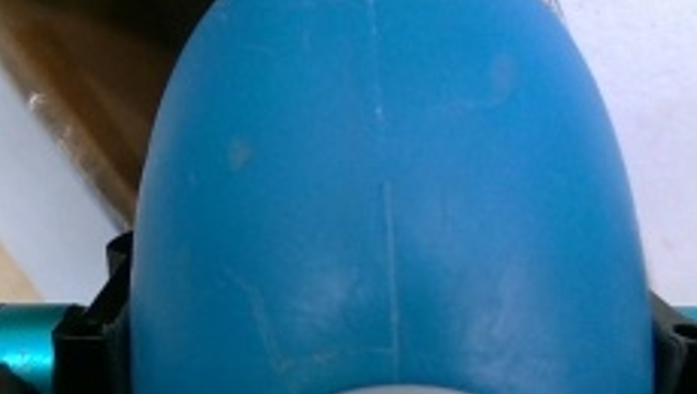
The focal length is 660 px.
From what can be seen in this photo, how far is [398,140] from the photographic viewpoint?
7.5cm

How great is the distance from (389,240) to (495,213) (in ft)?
0.041

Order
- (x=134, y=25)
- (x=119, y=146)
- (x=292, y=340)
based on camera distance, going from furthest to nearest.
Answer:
(x=134, y=25), (x=119, y=146), (x=292, y=340)

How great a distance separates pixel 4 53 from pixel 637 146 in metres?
0.287

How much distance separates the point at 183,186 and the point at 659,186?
0.307m

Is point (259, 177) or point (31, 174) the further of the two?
point (31, 174)

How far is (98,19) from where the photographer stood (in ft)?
0.630

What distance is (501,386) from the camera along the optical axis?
0.227 ft

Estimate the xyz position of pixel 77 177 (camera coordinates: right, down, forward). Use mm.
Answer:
(-133, -10, 316)

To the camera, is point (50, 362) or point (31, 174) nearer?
point (50, 362)

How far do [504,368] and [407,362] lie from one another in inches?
0.42

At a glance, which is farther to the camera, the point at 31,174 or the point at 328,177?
the point at 31,174

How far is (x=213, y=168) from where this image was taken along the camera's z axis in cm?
7.6

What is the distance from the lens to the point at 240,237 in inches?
2.86

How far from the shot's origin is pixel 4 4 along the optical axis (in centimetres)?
12.7

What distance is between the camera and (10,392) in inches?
2.68

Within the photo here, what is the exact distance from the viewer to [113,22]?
207 millimetres

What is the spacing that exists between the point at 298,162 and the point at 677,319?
56 millimetres

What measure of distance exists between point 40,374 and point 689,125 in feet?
1.055

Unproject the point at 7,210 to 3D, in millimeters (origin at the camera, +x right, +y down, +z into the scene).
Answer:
(-171, 7, 318)

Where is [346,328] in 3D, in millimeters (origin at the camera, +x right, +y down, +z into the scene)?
(0, 14, 69)

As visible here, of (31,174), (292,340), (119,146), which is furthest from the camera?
(31,174)

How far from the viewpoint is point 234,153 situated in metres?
0.076
